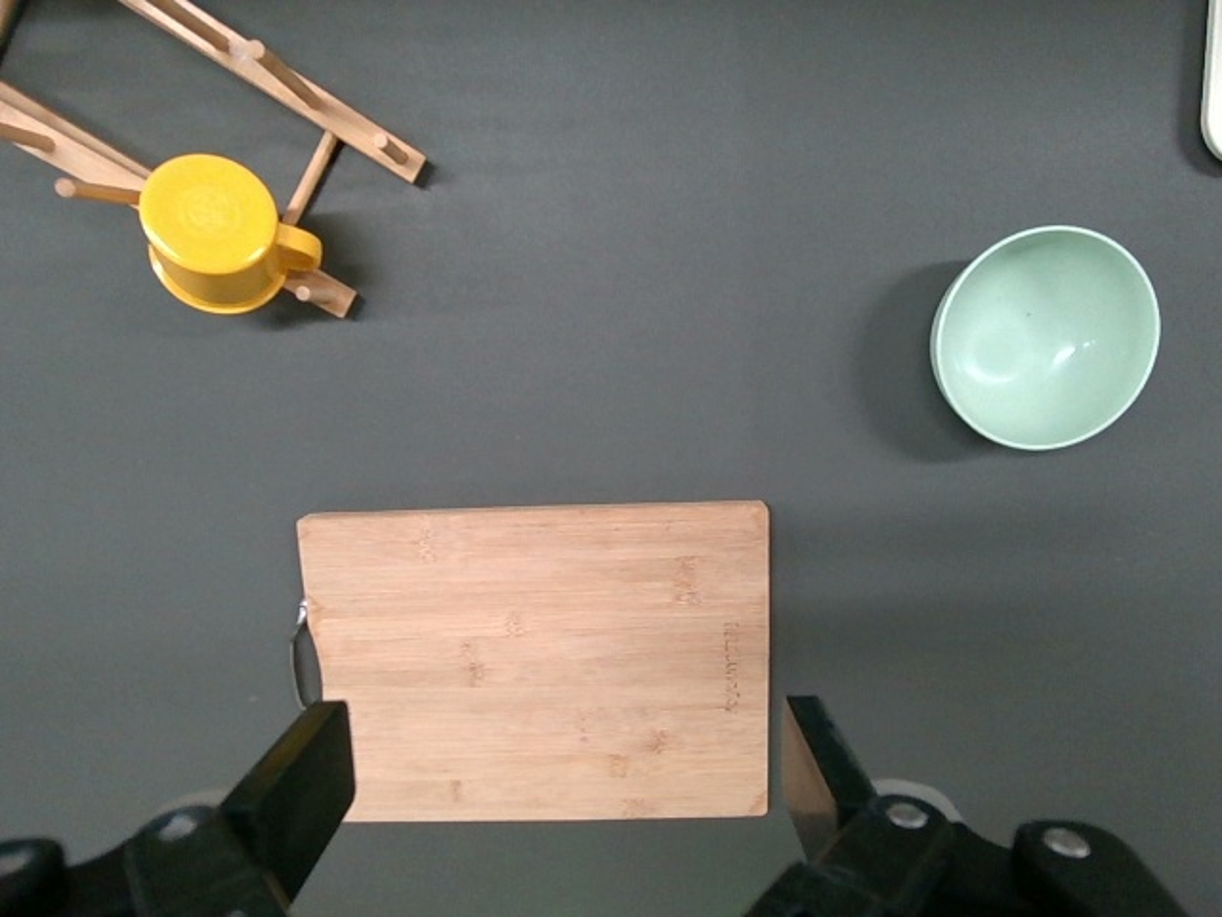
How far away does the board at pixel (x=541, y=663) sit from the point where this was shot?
I'd estimate 21.1 inches.
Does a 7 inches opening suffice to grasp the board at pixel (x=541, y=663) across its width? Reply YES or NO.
NO
